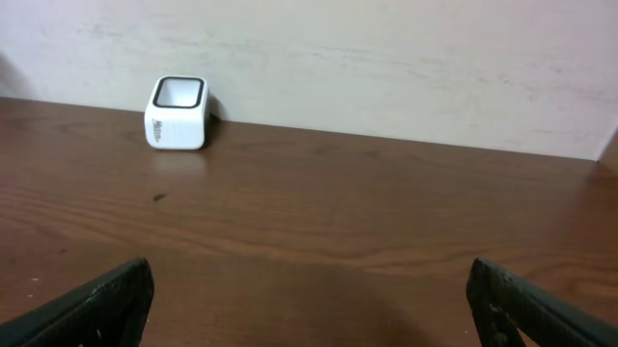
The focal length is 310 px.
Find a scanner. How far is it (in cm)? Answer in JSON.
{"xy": [176, 114], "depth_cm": 47.1}
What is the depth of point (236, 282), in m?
0.294
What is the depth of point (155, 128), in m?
0.476
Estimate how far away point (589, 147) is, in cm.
58.9
